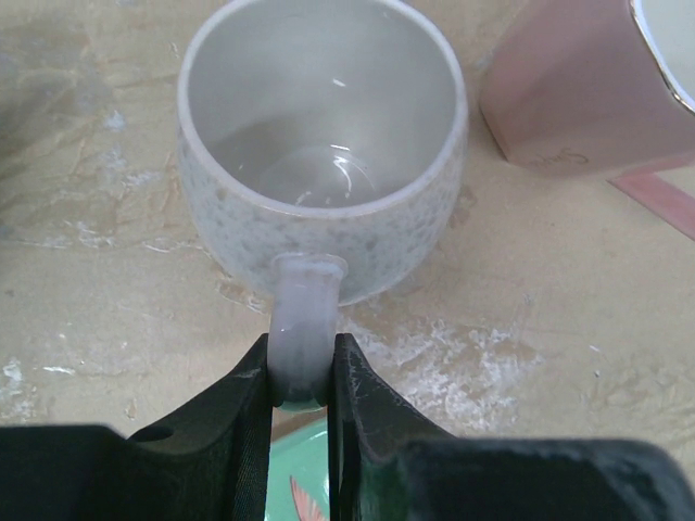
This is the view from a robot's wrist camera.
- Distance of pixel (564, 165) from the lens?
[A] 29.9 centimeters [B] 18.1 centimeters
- [B]
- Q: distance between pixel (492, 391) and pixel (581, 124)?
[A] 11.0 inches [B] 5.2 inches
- [B]
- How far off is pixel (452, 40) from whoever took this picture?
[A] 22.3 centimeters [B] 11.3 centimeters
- [A]
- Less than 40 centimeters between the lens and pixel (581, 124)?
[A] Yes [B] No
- [A]
